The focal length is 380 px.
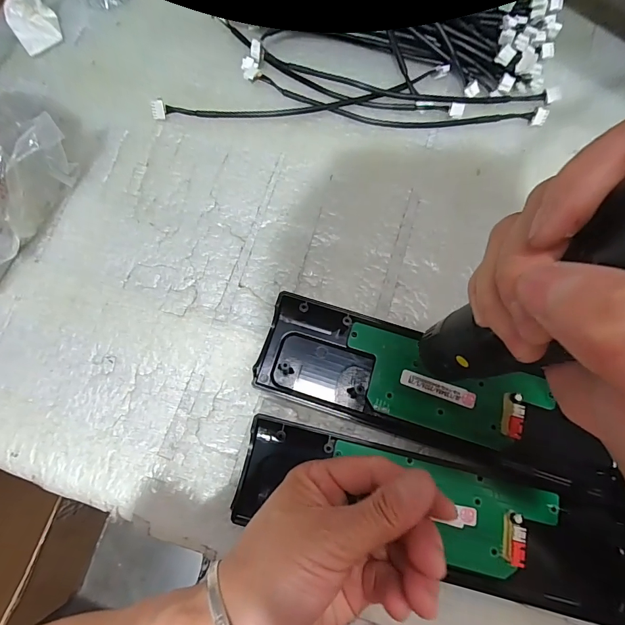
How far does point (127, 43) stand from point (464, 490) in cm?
45.6

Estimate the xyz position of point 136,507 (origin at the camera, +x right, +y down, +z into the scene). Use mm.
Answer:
(-117, 130, 241)

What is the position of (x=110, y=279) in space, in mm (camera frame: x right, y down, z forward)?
(-153, -25, 279)

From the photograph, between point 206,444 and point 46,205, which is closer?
point 206,444

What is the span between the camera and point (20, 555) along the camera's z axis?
2.055 ft

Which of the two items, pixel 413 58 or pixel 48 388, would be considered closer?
pixel 48 388

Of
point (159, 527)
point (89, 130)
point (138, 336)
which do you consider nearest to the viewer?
point (159, 527)

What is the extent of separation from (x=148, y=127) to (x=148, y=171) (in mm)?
39

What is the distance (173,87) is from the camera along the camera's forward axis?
324 mm

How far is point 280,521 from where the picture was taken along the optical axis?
17.0cm

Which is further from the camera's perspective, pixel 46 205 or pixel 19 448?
pixel 46 205

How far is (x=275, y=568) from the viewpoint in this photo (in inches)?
6.14

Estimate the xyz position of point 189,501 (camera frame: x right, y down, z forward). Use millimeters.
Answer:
(-81, 124, 241)

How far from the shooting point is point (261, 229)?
29.7 cm

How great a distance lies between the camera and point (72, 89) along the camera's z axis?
32.9 cm

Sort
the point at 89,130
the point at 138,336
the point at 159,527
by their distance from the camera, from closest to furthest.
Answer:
the point at 159,527 → the point at 138,336 → the point at 89,130

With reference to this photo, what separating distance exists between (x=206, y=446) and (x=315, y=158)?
23.8 centimetres

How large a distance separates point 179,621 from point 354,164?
1.021ft

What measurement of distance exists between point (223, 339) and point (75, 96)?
260mm

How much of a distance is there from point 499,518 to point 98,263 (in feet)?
1.067

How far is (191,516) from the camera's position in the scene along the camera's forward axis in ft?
0.785

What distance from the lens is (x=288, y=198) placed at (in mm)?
305

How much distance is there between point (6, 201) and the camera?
25.8cm
